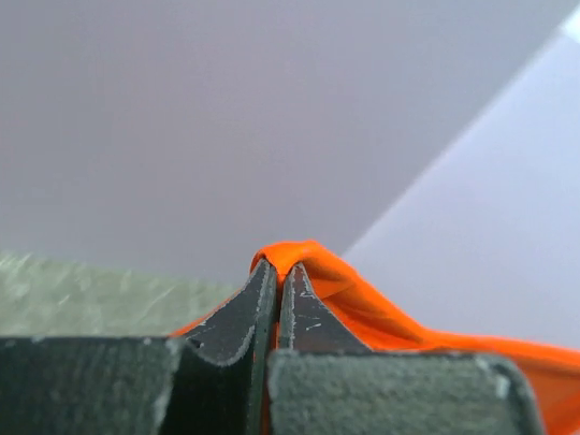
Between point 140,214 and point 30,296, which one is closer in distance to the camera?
point 30,296

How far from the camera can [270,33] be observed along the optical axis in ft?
2.011

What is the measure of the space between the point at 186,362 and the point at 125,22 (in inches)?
23.29

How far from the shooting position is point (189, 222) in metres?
0.816

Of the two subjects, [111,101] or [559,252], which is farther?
[559,252]

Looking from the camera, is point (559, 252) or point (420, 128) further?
point (420, 128)

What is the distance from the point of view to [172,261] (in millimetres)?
872

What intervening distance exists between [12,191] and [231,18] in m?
0.413

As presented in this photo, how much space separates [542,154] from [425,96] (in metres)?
0.263

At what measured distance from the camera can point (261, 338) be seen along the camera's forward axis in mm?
82

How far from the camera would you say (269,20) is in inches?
23.61

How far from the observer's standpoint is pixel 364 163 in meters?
0.889

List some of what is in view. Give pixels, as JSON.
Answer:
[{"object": "cloth", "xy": [324, 279]}]

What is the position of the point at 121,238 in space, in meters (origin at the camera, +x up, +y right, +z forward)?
(-0.040, -0.308, 0.778)

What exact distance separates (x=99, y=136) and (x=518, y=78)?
836mm

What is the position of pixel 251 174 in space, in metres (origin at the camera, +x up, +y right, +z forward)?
(0.080, -0.071, 0.791)

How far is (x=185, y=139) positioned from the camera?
2.241 ft

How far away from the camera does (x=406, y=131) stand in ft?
2.854
